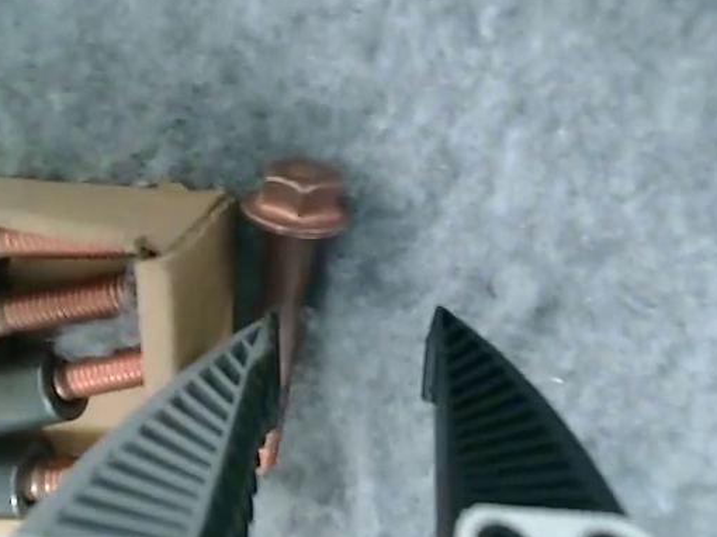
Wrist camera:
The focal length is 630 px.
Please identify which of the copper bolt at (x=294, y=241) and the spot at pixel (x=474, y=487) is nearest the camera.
The spot at pixel (x=474, y=487)

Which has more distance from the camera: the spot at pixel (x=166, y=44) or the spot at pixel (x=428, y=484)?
The spot at pixel (x=428, y=484)

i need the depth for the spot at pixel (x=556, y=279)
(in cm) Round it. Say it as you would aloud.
Thirteen centimetres

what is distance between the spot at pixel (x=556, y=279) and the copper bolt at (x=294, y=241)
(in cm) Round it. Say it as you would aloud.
Five centimetres

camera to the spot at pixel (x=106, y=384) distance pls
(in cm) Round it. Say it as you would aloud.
Fourteen centimetres

